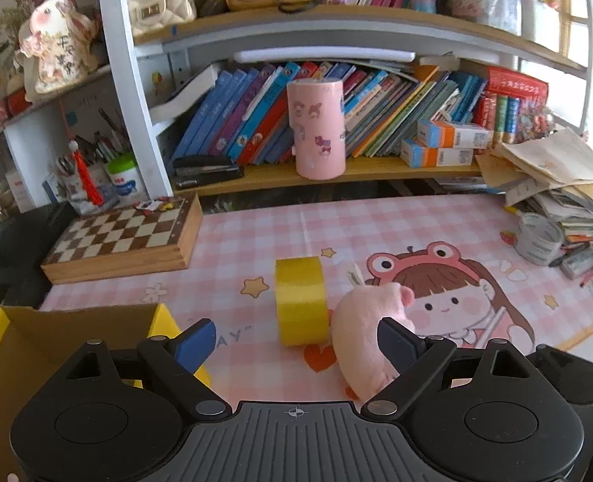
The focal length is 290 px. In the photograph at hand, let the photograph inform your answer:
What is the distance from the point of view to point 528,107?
426 millimetres

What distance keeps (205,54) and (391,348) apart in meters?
0.685

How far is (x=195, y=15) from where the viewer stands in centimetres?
32.8

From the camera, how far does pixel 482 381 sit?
60 millimetres

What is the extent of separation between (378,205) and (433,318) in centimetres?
23.8

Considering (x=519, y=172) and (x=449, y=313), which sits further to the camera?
(x=519, y=172)

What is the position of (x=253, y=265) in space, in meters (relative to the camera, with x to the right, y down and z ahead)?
(-0.056, 0.032, 0.380)

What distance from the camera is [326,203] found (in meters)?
0.489

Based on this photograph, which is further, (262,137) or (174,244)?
(262,137)

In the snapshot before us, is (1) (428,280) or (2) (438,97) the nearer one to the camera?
(1) (428,280)

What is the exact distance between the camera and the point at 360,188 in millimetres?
541

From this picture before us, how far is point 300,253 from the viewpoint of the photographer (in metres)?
0.393

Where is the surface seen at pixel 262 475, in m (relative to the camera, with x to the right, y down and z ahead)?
(-0.006, 0.041, 0.039)

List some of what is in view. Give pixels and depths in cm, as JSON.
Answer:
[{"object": "pig", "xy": [365, 330], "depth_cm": 21.5}, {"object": "pink cup", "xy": [318, 128], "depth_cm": 42.1}, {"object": "yellow cardboard box", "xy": [53, 341], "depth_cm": 21.3}, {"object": "wooden chess box", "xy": [124, 240], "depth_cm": 38.0}, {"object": "grey tape roll", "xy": [539, 240], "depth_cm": 31.3}]

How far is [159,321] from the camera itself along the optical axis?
6.99 inches

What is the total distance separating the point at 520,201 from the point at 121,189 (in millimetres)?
766

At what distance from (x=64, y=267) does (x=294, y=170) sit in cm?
43.1

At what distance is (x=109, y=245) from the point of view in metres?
0.374
